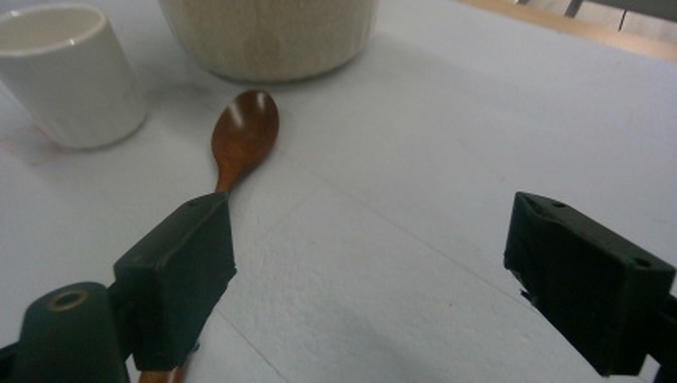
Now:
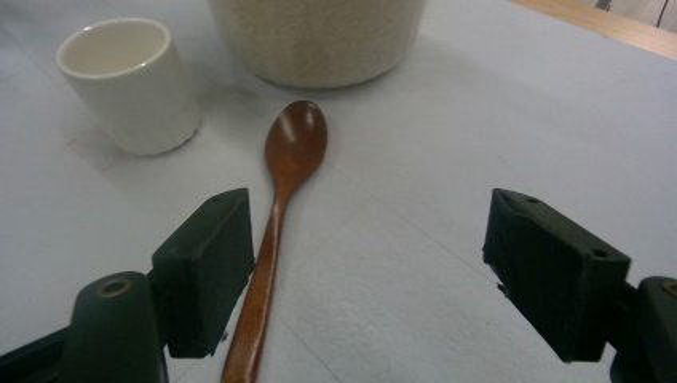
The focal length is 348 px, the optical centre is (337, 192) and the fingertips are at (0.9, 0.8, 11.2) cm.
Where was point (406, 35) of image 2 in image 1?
[359, 25]
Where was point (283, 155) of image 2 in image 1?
[231, 143]
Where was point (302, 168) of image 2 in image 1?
[251, 155]
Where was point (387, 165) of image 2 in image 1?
[342, 151]
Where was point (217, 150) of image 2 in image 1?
[164, 144]
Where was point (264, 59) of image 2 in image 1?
[213, 49]
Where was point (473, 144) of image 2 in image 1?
[434, 130]
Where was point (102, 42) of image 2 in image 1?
[32, 27]
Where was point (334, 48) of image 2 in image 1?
[283, 34]
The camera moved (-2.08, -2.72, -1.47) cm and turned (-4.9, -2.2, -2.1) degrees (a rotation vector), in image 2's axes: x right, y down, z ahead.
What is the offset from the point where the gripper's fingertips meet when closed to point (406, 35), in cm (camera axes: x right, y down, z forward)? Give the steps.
In image 1: (359, 25)
Lens distortion: small
Corrected for the turn = (359, 25) rotated by (4.9, 2.2, 2.1) degrees = (381, -13)
Disparity in y = -13 - 35 = -48 px
Pixels from centre = -13 - 192 = -205 px
Depth = (focal length * move down - pixels from centre * move ahead) / disparity = (348 * (-2.72) - (-205) * (-1.47)) / (-48) = (-946.56 - 301.35) / (-48) = -1247.91 / (-48) = 26.0 cm
Right of the camera = (x - centre x) * depth / focal length = (406 - 337) * 26.0 / 348 = 5.2 cm
Down from the camera = (y - centre y) * depth / focal length = (35 - 192) * 26.0 / 348 = -11.7 cm
Offset = (right, down, depth) - fingertips = (5.2, -11.7, 26.0) - (0.9, 0.8, 11.2) = (4.3, -12.5, 14.8) cm
Is that point where the fingertips would close? no
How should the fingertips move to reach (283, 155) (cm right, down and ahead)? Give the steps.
In image 1: (231, 143)
Lens distortion: small
Corrected for the turn = (231, 143) rotated by (4.9, 2.2, 2.1) degrees = (246, 109)
Disparity in y = 109 - 155 = -46 px
Pixels from centre = 109 - 192 = -83 px
Depth = (focal length * move down - pixels from centre * move ahead) / disparity = (348 * (-2.72) - (-83) * (-1.47)) / (-46) = (-946.56 - 122.01) / (-46) = -1068.57 / (-46) = 23.2 cm
Right of the camera = (x - centre x) * depth / focal length = (283 - 337) * 23.2 / 348 = -3.6 cm
Down from the camera = (y - centre y) * depth / focal length = (155 - 192) * 23.2 / 348 = -2.5 cm
Offset = (right, down, depth) - fingertips = (-3.6, -2.5, 23.2) - (0.9, 0.8, 11.2) = (-4.5, -3.3, 12.0) cm
Is that point where the fingertips would close? no
